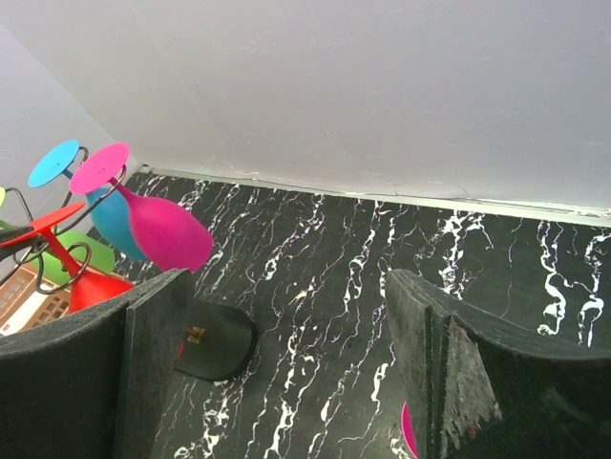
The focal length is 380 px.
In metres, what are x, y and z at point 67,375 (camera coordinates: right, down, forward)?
(-0.046, 0.027, 0.071)

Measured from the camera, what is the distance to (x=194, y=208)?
854mm

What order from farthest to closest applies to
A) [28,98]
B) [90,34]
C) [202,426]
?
[28,98] > [90,34] > [202,426]

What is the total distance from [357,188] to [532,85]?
332 millimetres

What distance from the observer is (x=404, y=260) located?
1.961ft

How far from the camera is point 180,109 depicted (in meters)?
0.770

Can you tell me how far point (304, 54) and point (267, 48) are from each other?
0.060 meters

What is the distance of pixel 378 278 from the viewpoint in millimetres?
594

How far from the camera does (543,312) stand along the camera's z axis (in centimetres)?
48.4

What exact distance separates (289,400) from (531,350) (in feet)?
1.708

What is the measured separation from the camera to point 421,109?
21.10 inches

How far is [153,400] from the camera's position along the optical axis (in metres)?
0.113

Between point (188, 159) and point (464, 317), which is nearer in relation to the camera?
point (464, 317)

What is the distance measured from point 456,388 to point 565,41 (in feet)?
1.514

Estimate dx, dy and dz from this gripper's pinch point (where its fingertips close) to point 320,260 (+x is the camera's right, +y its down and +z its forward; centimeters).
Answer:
(3.2, 3.1, 50.5)

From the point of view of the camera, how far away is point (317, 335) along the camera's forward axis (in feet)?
1.888

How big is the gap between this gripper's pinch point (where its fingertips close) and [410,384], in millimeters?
60

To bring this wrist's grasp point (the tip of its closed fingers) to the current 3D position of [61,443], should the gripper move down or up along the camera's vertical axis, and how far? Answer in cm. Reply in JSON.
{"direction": "down", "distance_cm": 2.4}

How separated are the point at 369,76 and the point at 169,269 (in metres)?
0.383

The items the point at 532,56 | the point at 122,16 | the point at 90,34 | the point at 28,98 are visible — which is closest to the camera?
the point at 532,56

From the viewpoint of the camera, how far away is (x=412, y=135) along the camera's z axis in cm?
57.9

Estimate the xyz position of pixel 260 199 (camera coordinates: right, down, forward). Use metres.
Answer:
(-0.098, -0.071, 0.797)

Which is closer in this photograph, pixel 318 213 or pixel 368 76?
pixel 368 76

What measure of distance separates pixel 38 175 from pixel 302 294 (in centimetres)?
40.3

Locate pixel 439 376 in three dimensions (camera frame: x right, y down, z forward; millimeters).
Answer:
(34, 37, 96)

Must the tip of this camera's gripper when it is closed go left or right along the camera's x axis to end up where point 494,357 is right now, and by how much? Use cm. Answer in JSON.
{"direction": "right", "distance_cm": 4.3}

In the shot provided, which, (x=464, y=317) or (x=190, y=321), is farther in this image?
(x=190, y=321)
